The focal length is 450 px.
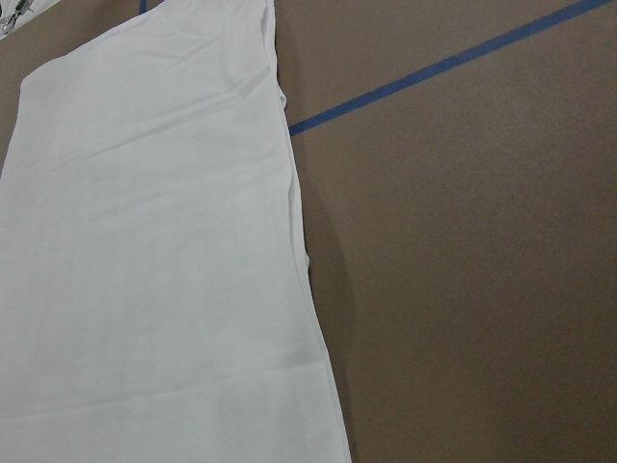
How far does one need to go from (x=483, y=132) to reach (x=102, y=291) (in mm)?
302

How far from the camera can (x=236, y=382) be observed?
0.903ft

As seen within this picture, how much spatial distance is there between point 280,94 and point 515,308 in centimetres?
23.8

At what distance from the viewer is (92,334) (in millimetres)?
340

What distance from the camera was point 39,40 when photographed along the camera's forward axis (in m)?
0.601

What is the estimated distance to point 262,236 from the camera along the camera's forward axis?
30.9 centimetres

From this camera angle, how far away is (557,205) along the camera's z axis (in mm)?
240

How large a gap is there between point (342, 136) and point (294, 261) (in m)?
0.098

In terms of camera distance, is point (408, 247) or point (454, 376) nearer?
point (454, 376)

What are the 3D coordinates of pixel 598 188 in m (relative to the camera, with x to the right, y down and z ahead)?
(0.153, -0.022, 0.236)

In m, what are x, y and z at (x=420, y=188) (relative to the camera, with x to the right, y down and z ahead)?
(0.069, -0.026, 0.277)

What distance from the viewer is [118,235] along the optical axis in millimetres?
370

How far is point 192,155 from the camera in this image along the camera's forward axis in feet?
1.223

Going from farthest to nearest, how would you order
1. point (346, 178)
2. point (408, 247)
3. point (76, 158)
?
point (76, 158), point (346, 178), point (408, 247)

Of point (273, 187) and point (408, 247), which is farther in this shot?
point (273, 187)

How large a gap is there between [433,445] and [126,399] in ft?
0.670

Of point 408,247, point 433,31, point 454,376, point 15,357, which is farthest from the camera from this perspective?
point 15,357

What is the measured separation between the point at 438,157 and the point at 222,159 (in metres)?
0.168

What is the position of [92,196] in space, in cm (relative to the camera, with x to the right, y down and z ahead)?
(-19.8, -3.1, 40.6)

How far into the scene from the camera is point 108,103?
0.463 m

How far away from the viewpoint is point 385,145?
11.81 inches

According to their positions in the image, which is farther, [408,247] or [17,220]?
[17,220]
